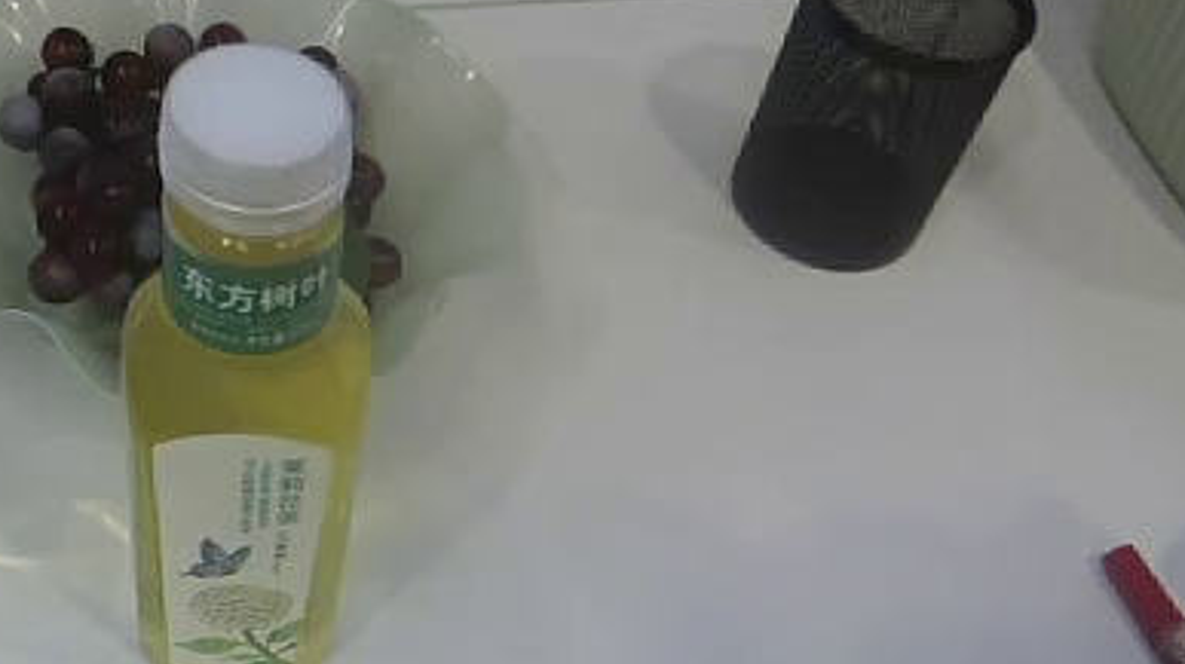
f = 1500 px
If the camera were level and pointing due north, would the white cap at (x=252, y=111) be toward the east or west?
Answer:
West
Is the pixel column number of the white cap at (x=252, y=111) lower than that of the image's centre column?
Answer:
Yes
